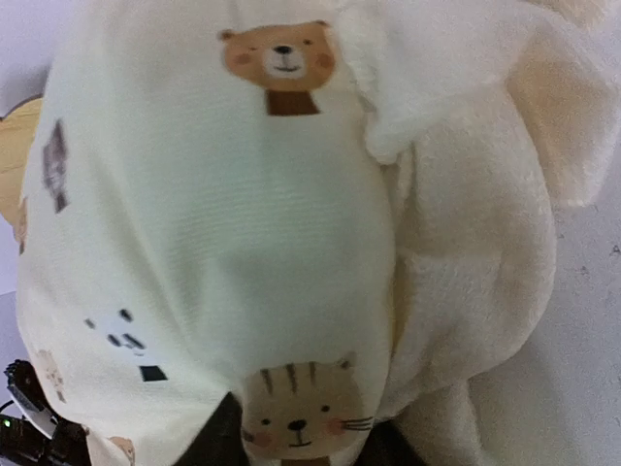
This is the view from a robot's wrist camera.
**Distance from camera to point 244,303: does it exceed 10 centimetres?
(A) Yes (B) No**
B

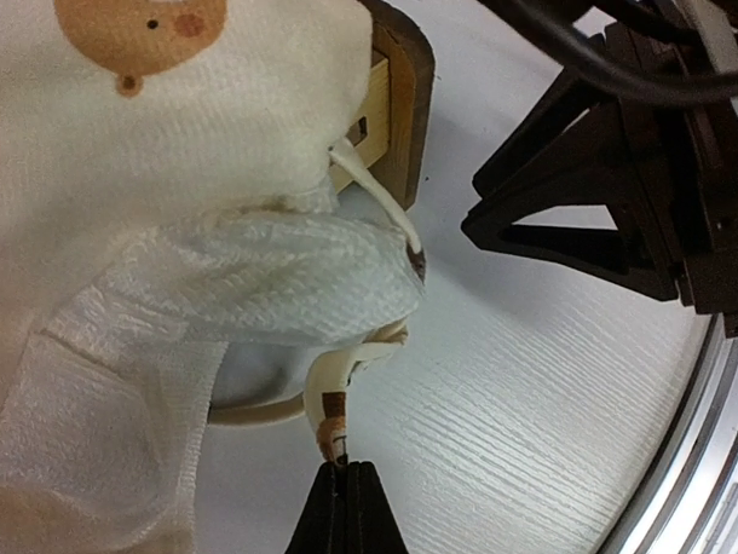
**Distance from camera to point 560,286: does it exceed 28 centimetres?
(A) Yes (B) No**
B

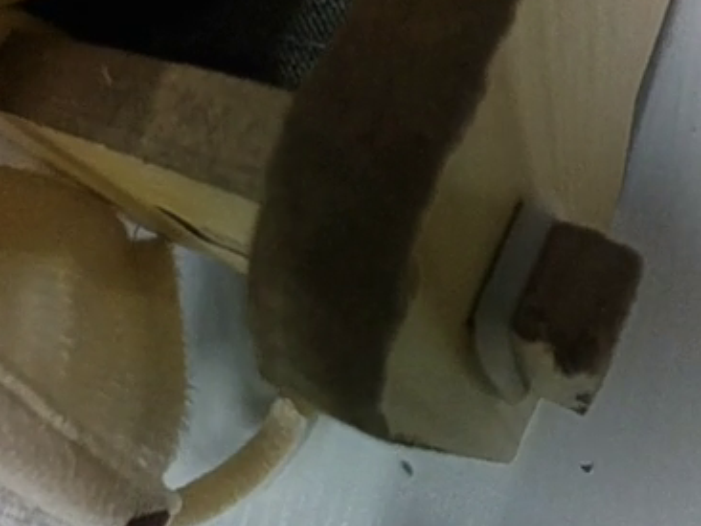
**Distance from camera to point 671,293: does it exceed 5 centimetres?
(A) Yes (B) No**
A

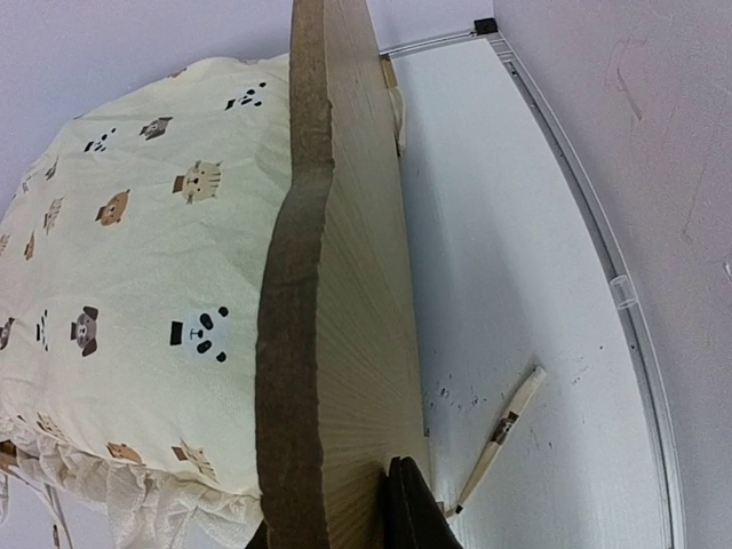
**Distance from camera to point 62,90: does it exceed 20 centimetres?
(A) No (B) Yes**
B

